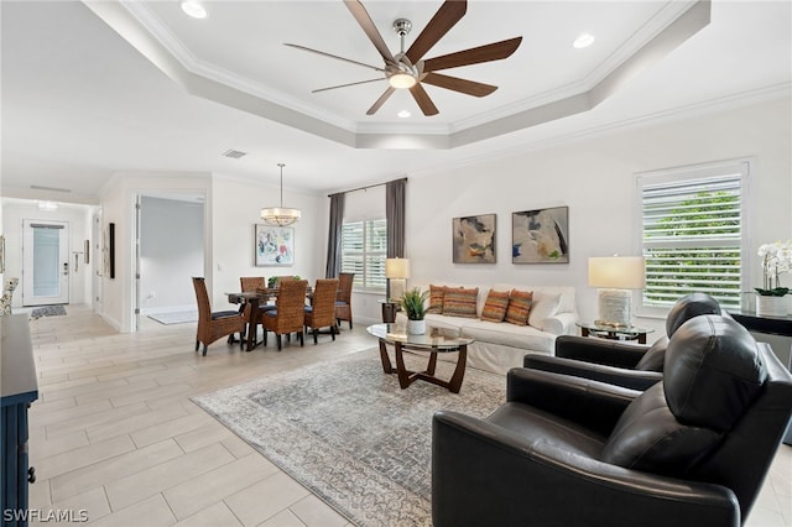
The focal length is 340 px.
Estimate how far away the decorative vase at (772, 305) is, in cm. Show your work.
Edges: (755, 305), (788, 305)
Real size ≈ 25.8 cm
Size in pixels = 788 - 755 = 33 px
Distance from the camera = focal length × real size / size in pixels = 340 × 25.8 / 33 = 265.8 cm
